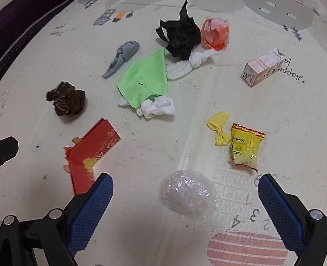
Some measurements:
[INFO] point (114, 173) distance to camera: 33.3 centimeters
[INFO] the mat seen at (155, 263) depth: 26.2 centimeters
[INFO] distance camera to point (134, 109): 38.0 centimeters
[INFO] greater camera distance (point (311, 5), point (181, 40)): Point (311, 5)
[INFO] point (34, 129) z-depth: 38.7 centimeters
